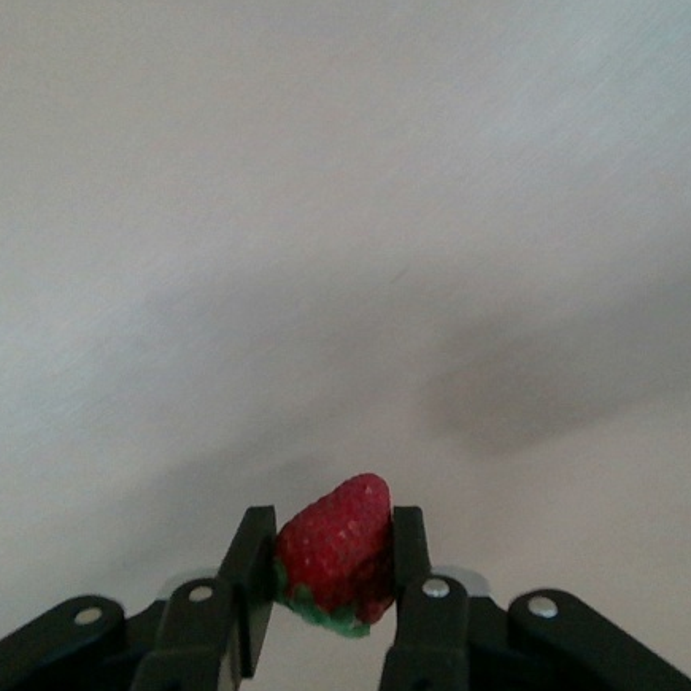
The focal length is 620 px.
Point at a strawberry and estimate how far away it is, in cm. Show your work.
Location: (332, 550)
Edge pixels: (331, 492), (336, 630)
Span in pixels = √((336 − 331)² + (630 − 492)²) = 138 px
Real span ≈ 3.0 cm
Depth = focal length × real span ÷ span in pixels = 620 × 3.0 ÷ 138 = 13.5 cm
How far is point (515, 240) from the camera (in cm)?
20.4
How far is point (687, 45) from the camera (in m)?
0.19
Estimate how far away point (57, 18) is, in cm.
21.1
